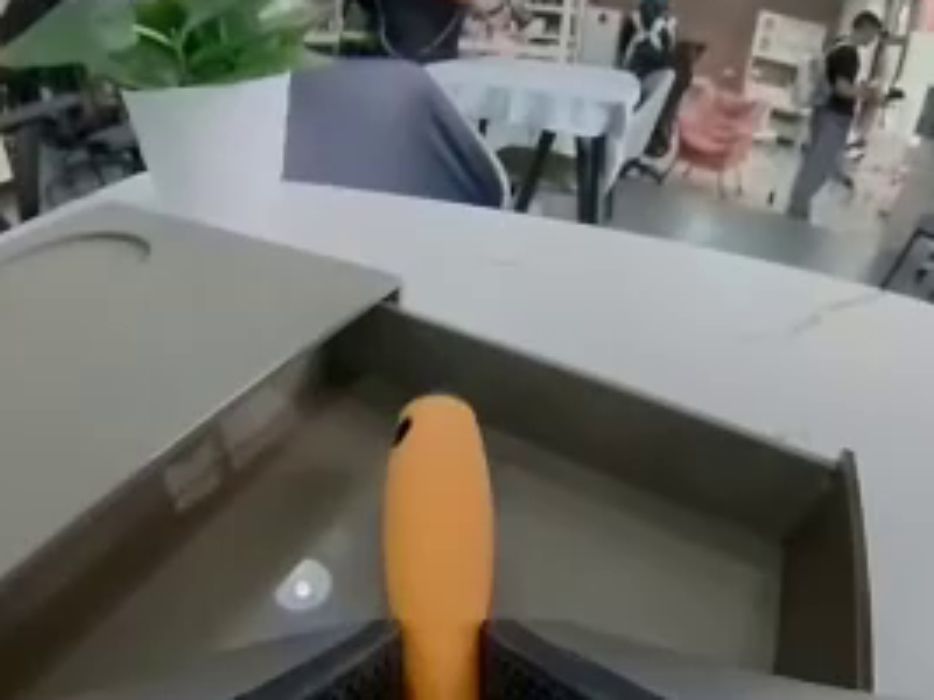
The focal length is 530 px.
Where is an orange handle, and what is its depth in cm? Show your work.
Pixel: (435, 477)
Opposite edges: (386, 586), (491, 586)
Size in the image = 491 - 386 = 105 px
Actual size ~ 2.1 cm
Depth = focal length * actual size / size in the image = 530 * 2.1 / 105 = 10.6 cm
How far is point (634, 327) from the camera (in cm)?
26.1
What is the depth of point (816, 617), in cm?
10.3
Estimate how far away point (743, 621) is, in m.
0.12
